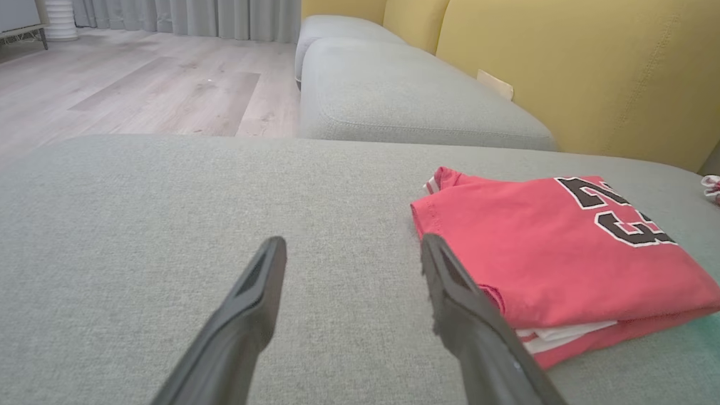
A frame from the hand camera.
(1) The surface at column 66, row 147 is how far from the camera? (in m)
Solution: It's 0.405 m away.
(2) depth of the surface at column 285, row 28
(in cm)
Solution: I'd say 347.8 cm.
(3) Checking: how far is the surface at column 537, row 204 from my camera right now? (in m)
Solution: It's 0.298 m away.
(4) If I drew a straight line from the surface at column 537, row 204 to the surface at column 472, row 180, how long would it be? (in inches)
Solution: Looks like 2.3 in.
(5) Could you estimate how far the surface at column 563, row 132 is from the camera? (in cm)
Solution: It's 82.7 cm away.
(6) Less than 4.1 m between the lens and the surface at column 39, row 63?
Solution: yes
